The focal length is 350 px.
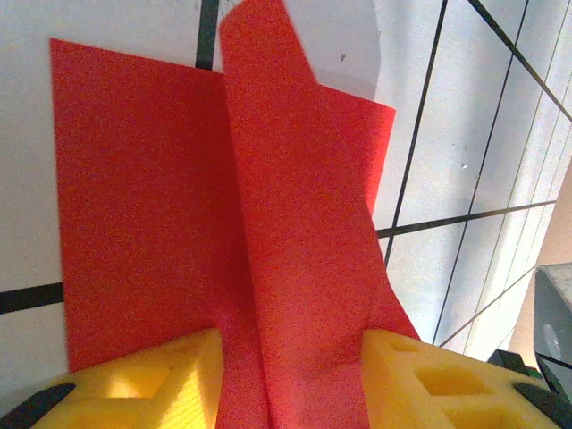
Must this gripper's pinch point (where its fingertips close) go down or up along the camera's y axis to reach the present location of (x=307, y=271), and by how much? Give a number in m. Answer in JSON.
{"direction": "up", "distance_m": 0.021}

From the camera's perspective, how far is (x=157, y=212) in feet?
0.231

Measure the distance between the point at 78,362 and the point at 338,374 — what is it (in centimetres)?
6.3

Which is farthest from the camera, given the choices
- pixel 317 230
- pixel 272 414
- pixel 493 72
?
pixel 493 72

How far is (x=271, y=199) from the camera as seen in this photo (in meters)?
0.077

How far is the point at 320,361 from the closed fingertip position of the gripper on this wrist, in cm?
0.9

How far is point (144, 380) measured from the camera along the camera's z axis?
72 mm

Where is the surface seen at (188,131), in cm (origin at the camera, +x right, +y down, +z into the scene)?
(-1.9, -1.7, 7.1)

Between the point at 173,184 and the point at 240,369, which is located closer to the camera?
the point at 173,184

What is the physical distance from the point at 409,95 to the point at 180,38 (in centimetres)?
9.4

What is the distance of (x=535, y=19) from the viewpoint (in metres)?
0.213

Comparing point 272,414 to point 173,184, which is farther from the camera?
point 272,414

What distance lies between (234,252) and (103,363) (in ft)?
0.118

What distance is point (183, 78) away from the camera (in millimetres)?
68

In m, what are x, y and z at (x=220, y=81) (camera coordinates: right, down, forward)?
(-0.013, -0.028, 0.074)

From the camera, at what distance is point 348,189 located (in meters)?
0.080

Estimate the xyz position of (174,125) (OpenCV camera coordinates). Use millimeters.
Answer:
(-22, -18, 69)

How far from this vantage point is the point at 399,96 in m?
0.126

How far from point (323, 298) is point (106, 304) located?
4.7cm

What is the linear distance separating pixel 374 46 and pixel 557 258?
24.15 inches

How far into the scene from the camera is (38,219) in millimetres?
58

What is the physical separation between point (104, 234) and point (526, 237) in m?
0.466

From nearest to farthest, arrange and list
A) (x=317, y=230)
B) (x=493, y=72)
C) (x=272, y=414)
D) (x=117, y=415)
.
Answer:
(x=117, y=415) < (x=317, y=230) < (x=272, y=414) < (x=493, y=72)

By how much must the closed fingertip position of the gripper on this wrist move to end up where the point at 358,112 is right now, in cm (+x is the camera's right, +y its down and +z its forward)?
(2.2, -6.6, 1.6)

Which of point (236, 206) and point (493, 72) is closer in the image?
point (236, 206)

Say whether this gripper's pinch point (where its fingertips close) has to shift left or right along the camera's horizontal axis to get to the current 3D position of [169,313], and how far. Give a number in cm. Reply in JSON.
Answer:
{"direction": "left", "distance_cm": 2.7}

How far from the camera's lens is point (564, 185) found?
544 mm
